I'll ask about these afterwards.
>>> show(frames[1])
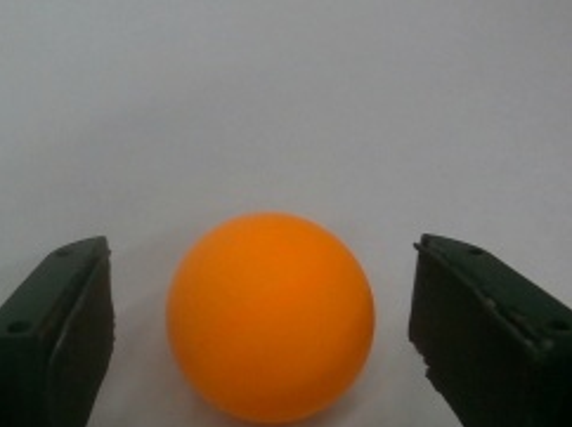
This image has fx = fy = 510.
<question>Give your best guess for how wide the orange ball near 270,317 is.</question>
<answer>0.038 metres</answer>
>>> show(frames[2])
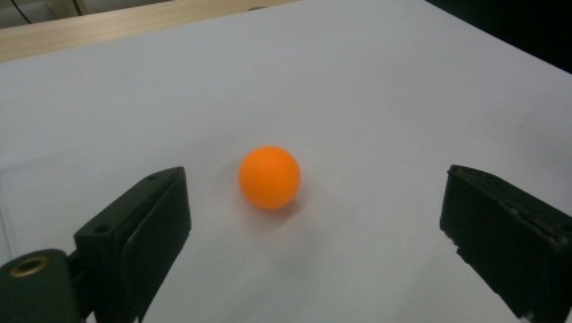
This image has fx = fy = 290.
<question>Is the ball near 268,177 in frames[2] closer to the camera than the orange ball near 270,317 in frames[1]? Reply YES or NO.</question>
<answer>NO</answer>
